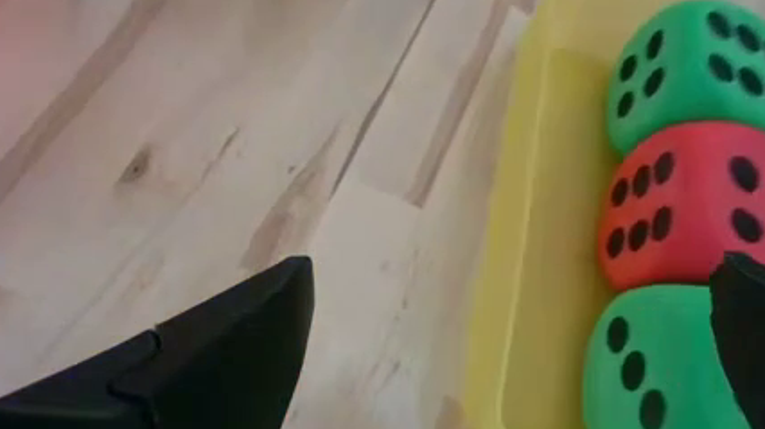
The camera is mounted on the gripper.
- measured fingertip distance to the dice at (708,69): 9 inches
